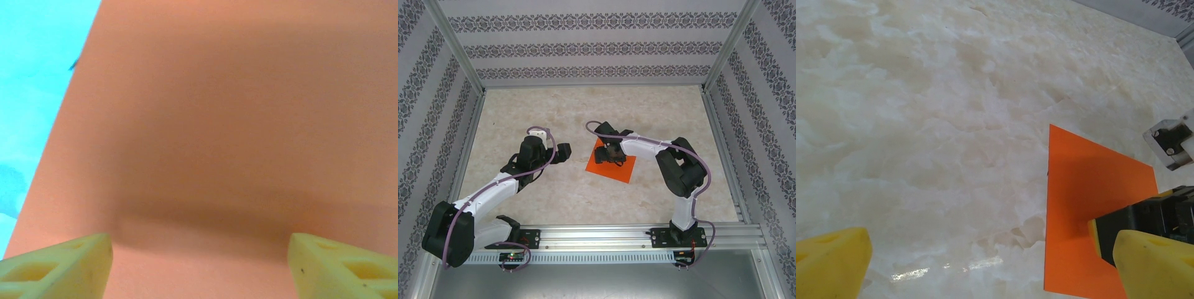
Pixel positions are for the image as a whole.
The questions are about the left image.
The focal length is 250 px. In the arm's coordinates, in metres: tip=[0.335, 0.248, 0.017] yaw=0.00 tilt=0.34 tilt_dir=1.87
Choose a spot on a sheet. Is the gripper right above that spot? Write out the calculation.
Sheet: pixel (211, 112)
Spot straight below the gripper: (201, 241)
Gap right in the image ≈ 0.004 m
Gap up in the image ≈ 0.050 m
Image right, in the arm's axes = (cos(yaw), sin(yaw)) = (cos(0.00), sin(0.00)) = (1.000, 0.000)
Image up, in the arm's axes = (-sin(yaw), cos(yaw)) = (0.000, 1.000)
Move = gap right × image right + gap up × image up = 0.004 × (1.000, 0.000) + 0.050 × (0.000, 1.000) = (0.004, 0.050) m
Goal = tip + move = (0.335, 0.248) + (0.004, 0.050) = (0.339, 0.298) m
Distance to move = √(0.004² + 0.050²) = 0.050 m
Lined up (within 0.02 m)? 0.050 ≥ 0.02, so no
